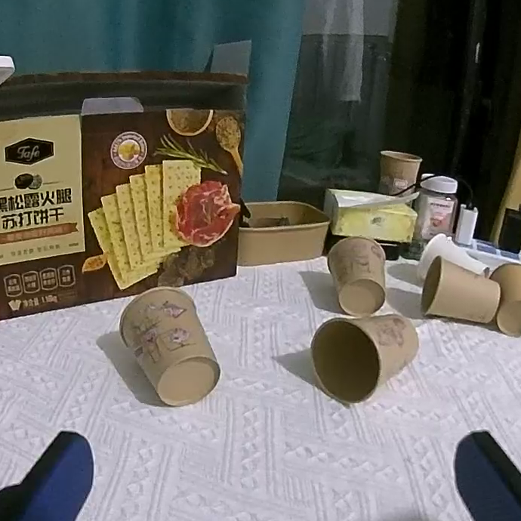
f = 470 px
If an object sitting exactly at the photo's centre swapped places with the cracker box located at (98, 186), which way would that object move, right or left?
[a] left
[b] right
[a] left
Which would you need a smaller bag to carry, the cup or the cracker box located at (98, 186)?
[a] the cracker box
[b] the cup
[b] the cup
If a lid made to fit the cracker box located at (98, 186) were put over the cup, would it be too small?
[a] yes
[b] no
[b] no
